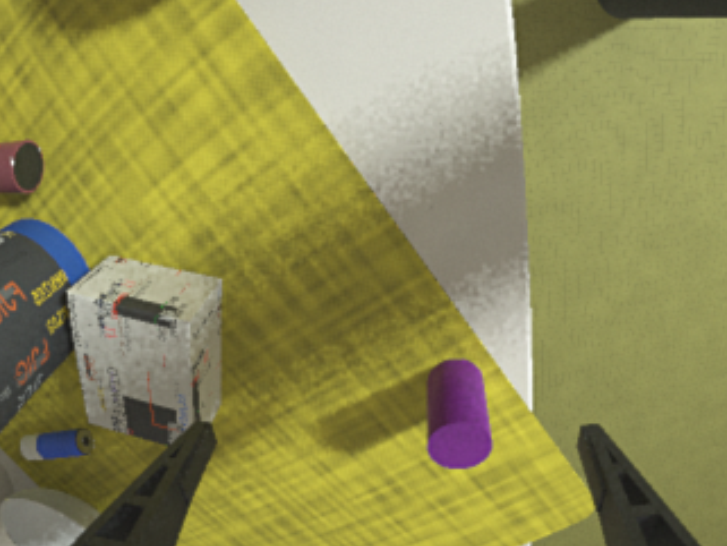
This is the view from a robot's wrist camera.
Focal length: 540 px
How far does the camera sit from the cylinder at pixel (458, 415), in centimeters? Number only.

17.8

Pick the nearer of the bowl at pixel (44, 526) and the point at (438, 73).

point at (438, 73)

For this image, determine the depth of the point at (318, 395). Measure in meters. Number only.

0.224

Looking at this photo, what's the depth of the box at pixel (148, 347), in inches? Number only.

7.1

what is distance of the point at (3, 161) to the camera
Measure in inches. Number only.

6.8

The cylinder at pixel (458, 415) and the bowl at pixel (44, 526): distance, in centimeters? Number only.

30.0

